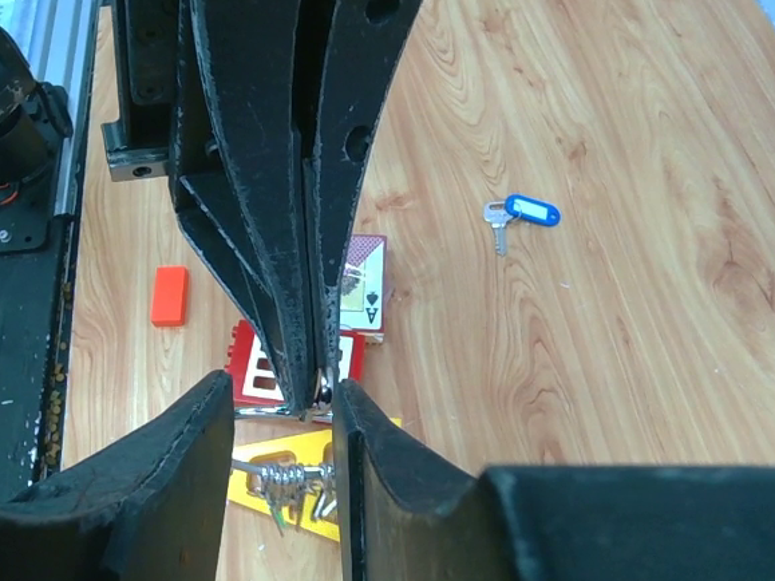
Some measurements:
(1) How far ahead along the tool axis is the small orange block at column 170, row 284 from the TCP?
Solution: around 24.5 cm
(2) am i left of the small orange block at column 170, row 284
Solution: no
